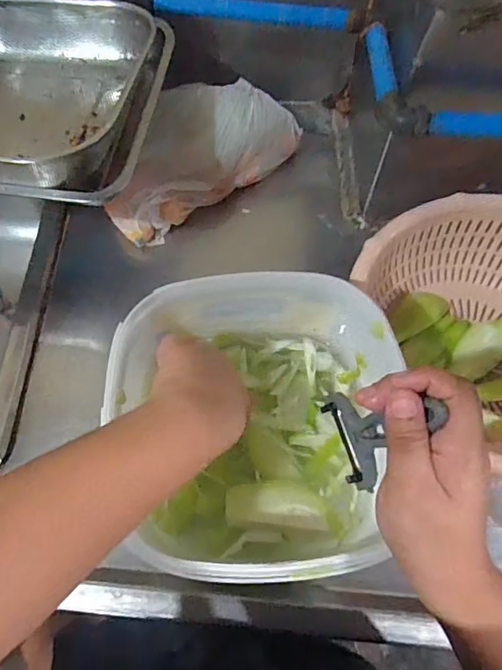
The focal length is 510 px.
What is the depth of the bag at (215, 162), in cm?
63.1
